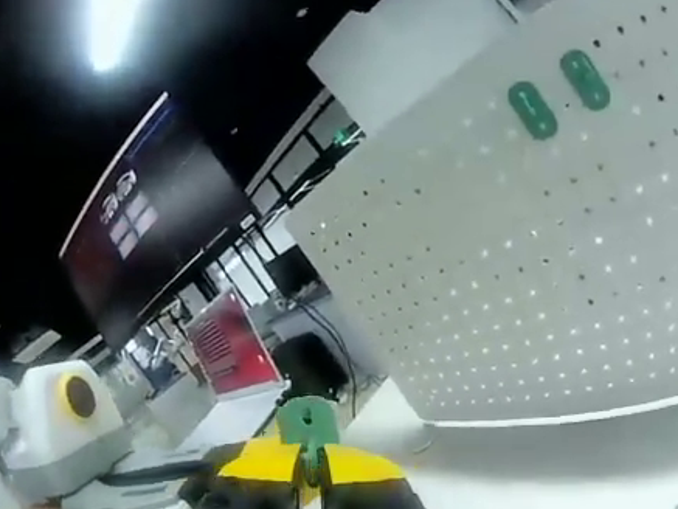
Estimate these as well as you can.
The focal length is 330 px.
> How far away does the spot at (339, 168) sit from the point where this was shot?
A) 33cm
B) 68cm
C) 282cm
D) 138cm
A
> How far from the camera would you say the spot at (545, 140) is?
A) 14cm
B) 20cm
B
> Quick one: depth of the spot at (394, 433)?
A) 30cm
B) 48cm
B
> Work out which of the spot at (204, 76) and the spot at (466, 332) is closer to the camera.
A) the spot at (204, 76)
B) the spot at (466, 332)
B
> Could you estimate how far the spot at (354, 114) is from the camera?
A) 166cm
B) 287cm
C) 494cm
B
> What depth would a depth sensor at the camera report for the spot at (534, 75)?
A) 18cm
B) 10cm
A
